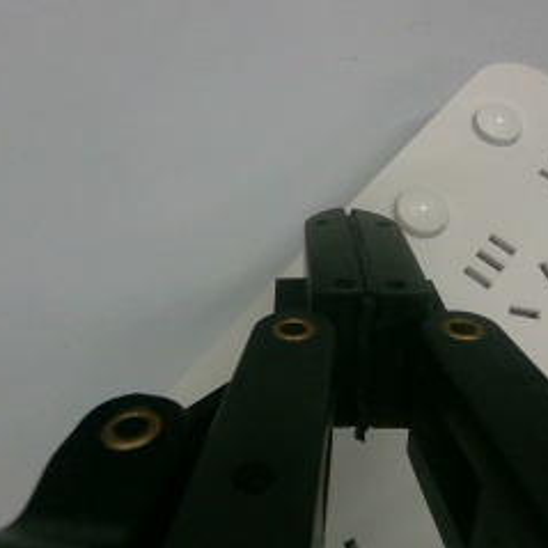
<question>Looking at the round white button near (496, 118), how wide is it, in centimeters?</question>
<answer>1.4 centimeters</answer>
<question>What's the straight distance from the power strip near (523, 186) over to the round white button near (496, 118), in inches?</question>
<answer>1.0 inches</answer>
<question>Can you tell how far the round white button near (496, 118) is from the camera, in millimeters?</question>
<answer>151 millimeters</answer>
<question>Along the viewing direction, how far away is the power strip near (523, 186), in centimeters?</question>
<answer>14.3 centimeters</answer>
